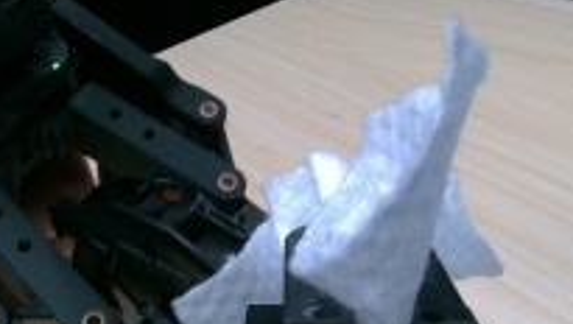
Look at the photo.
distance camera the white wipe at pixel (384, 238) The white wipe at pixel (384, 238) has a depth from the camera of 7.8 cm.
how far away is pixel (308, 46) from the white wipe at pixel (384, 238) The white wipe at pixel (384, 238) and pixel (308, 46) sit about 47.9 cm from each other.
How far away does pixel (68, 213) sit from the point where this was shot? Pixel (68, 213) is at a depth of 17.4 cm.
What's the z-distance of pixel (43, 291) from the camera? In this image, the depth of pixel (43, 291) is roughly 13.0 cm.
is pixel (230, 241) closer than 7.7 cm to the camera no
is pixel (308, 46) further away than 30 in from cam no
